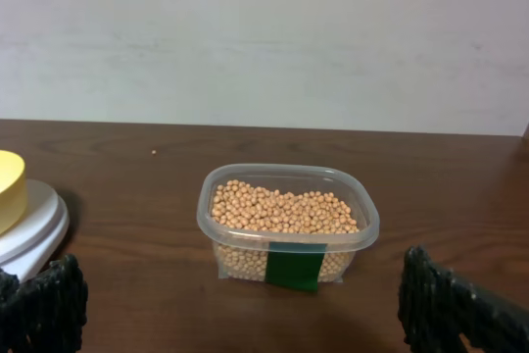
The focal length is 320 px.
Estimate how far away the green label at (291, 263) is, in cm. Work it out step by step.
True size: about 4.5 cm
Edges: (268, 260), (319, 268)
Size in the image = sqrt((319 - 268)^2 + (268 - 260)^2) = 52 px
Depth = focal length * true size / size in the image = 320 * 4.5 / 52 = 27.7 cm
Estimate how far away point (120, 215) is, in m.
0.382
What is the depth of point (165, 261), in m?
0.320
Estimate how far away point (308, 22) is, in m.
0.531
